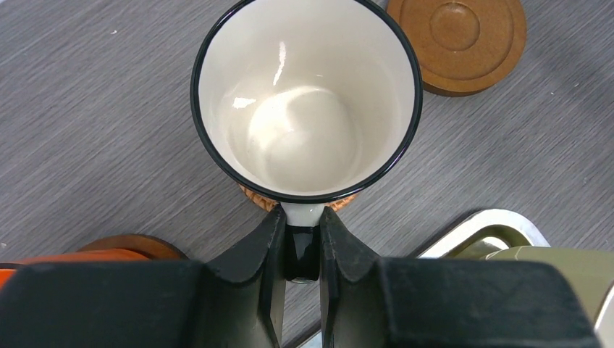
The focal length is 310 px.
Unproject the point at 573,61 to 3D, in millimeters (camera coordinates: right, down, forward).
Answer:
(215, -92, 249)

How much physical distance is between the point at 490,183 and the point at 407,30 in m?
0.13

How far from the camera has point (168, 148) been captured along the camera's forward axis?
22.9cm

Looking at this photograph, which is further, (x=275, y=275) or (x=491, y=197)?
(x=491, y=197)

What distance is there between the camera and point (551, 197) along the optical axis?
0.23 metres

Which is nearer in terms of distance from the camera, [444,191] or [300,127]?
[300,127]

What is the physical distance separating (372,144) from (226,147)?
6.3 centimetres

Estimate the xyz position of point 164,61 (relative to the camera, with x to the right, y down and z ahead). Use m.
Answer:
(-0.108, -0.087, 0.237)

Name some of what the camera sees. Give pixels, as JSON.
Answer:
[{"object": "coaster", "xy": [255, 197]}]

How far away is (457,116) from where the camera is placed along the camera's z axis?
24.0cm

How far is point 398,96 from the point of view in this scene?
127 millimetres

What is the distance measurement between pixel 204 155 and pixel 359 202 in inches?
4.68

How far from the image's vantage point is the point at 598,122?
243 mm

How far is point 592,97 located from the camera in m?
0.25

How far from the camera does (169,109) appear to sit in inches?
9.17

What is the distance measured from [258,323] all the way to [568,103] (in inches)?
11.43

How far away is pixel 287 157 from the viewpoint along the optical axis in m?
0.15
